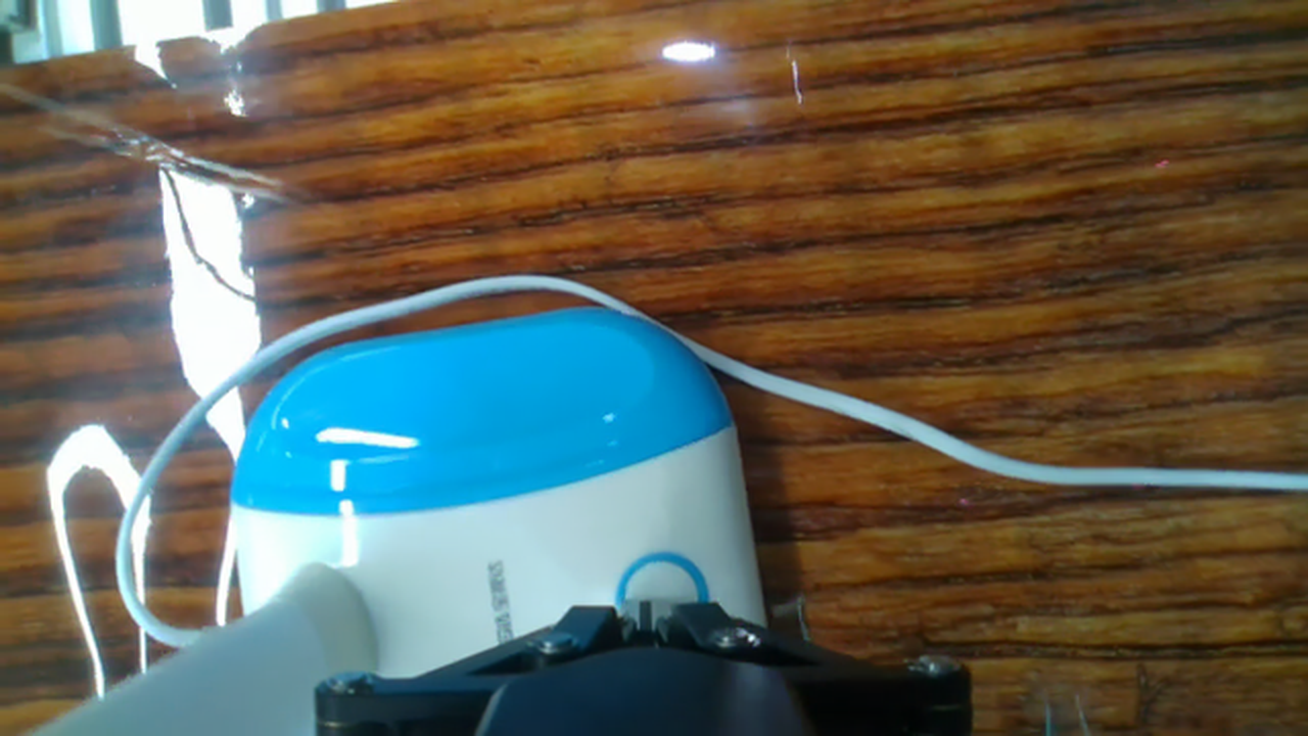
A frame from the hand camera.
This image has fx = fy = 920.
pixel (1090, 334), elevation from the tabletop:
0.0cm
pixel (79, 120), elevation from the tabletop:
0.0cm
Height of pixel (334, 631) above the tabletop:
4.9cm
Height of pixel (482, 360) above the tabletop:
2.6cm
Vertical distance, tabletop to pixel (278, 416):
2.6cm
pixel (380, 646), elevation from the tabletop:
3.5cm
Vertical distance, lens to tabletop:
28.7cm
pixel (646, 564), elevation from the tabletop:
3.2cm
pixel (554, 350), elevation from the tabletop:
2.5cm
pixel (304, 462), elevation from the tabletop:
3.1cm
